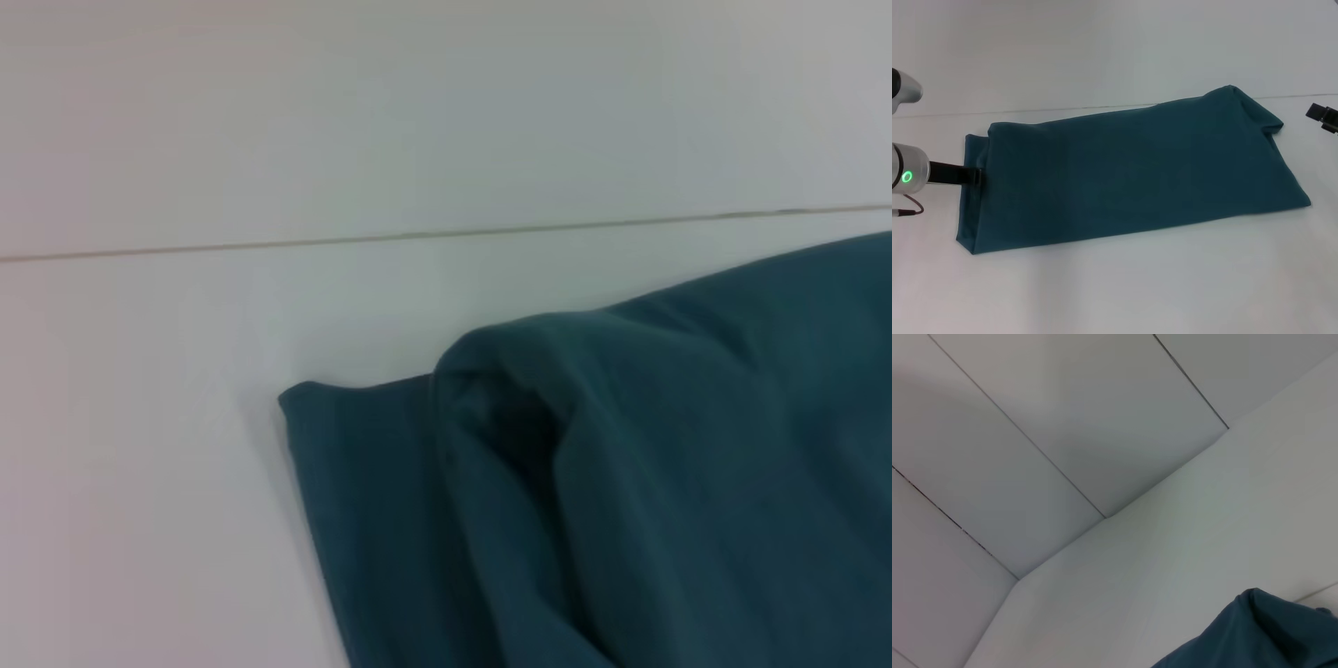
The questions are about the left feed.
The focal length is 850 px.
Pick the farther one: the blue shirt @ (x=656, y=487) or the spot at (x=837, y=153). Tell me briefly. Probably the spot at (x=837, y=153).
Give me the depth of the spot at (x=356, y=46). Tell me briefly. It's roughly 394 millimetres from the lens.
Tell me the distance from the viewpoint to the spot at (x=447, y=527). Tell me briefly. The depth is 248 millimetres.
